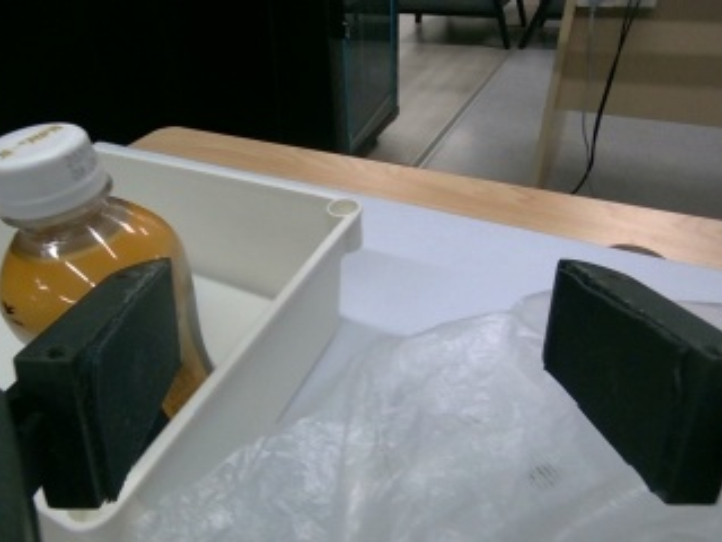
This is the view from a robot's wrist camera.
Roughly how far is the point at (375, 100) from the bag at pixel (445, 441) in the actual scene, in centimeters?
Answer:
187 centimeters.
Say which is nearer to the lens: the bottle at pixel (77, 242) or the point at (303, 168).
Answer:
The bottle at pixel (77, 242).
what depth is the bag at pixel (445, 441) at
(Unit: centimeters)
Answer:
16 centimeters.
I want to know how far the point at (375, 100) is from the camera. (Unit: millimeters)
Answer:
1890 millimeters.
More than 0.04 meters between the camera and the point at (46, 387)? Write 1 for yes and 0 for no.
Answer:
1
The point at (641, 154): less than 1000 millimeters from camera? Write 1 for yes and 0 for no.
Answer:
0
